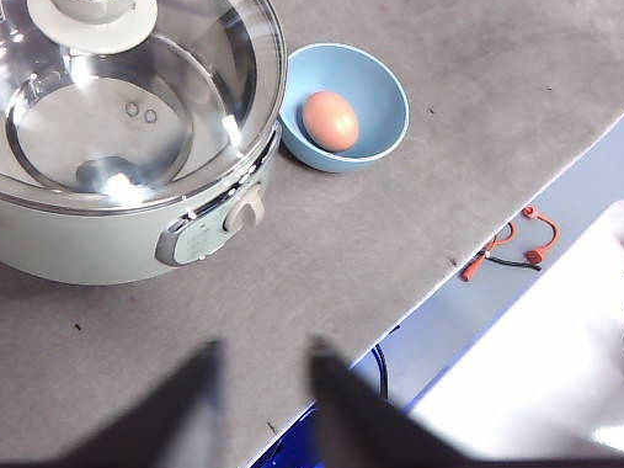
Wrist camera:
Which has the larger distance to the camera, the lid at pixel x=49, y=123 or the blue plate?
the blue plate

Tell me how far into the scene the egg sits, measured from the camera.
~47.2 cm

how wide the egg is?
~4.3 cm

